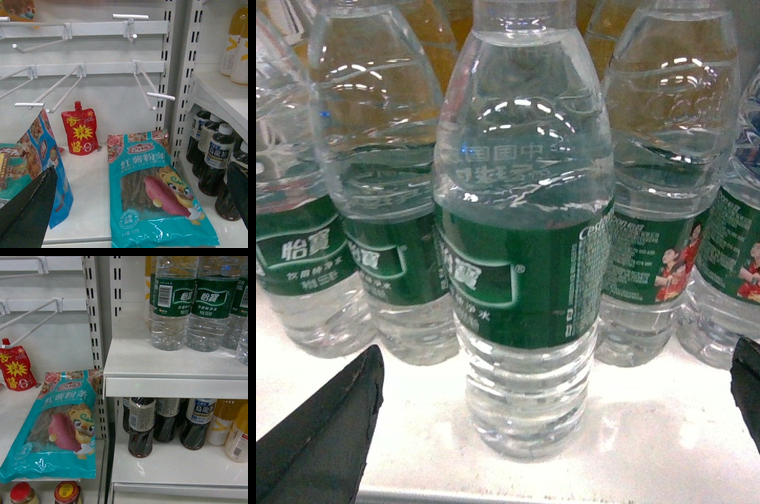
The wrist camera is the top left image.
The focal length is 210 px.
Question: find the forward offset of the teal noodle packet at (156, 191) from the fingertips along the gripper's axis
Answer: About 25.1 centimetres along the axis.

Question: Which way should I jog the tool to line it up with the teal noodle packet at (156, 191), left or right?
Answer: Right for the teal noodle packet at (156, 191).

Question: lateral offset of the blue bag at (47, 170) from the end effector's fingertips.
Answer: From here, 4.1 centimetres to the left.

